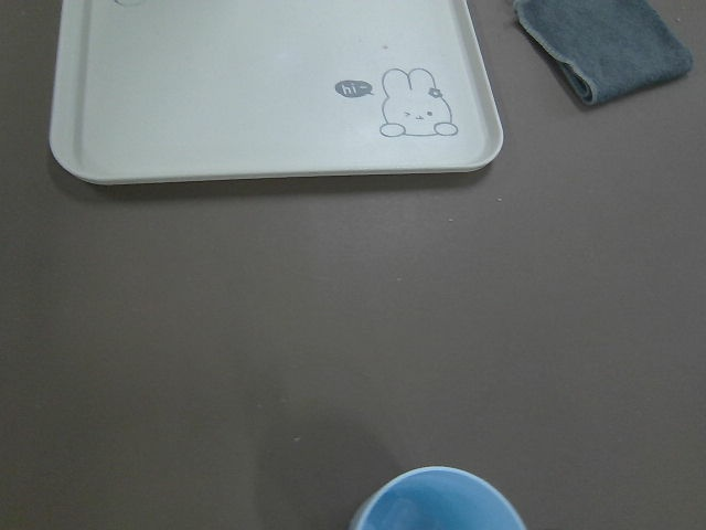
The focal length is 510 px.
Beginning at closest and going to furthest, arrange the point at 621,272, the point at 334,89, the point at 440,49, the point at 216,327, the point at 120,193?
1. the point at 216,327
2. the point at 120,193
3. the point at 621,272
4. the point at 334,89
5. the point at 440,49

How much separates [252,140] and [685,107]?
36.1 centimetres

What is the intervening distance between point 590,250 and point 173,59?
0.329 m

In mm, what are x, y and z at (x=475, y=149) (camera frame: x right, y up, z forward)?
(90, 87, 379)

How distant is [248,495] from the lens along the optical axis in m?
0.272

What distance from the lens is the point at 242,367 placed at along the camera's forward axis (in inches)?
11.68

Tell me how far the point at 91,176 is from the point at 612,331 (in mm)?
350

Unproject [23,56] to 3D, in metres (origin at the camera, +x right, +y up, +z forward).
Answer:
(-0.232, 0.148, 0.358)

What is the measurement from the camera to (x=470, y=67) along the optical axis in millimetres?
411

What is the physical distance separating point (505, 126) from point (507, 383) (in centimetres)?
19.7

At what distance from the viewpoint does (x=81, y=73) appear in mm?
357

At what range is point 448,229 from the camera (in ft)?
1.152

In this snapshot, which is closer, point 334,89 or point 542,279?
point 542,279

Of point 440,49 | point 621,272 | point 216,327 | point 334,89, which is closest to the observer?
point 216,327

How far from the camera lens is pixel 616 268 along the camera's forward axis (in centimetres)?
35.8

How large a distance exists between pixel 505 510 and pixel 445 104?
28.7 cm

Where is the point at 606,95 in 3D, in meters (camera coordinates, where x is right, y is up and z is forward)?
(0.203, 0.139, 0.412)

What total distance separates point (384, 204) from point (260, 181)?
8.5 cm

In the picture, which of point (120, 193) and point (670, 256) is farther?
point (670, 256)

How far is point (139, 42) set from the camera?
375 mm

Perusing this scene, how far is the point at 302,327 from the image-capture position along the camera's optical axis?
311 millimetres

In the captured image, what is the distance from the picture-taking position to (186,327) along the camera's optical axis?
0.301m

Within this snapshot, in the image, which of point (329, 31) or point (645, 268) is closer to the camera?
point (645, 268)
